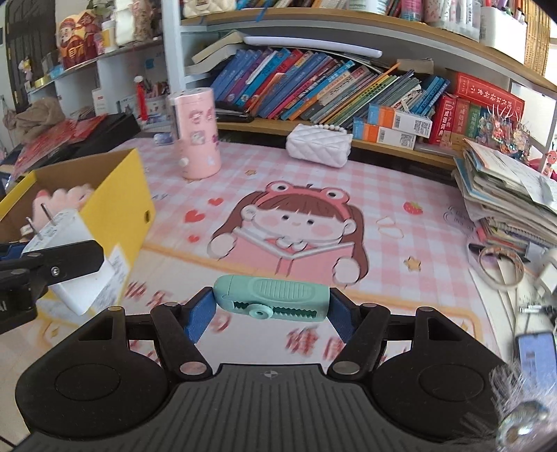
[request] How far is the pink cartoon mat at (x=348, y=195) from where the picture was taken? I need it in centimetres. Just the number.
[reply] 42.7
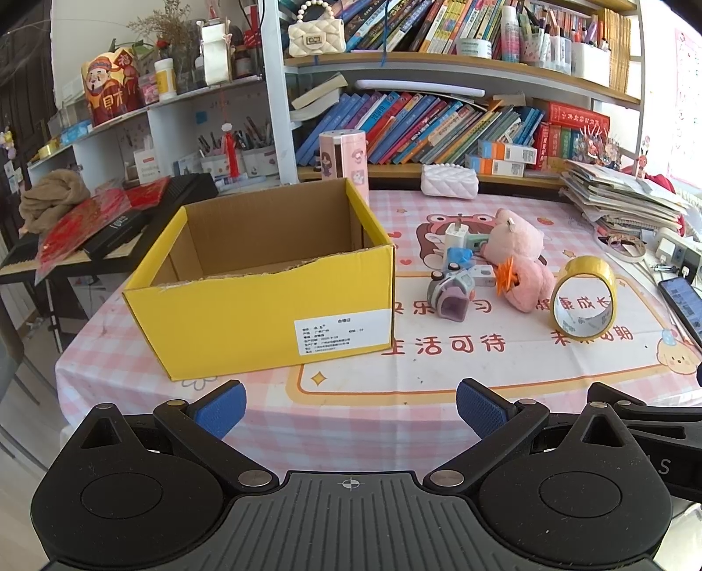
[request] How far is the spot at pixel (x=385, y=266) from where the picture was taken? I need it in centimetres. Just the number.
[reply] 26.9
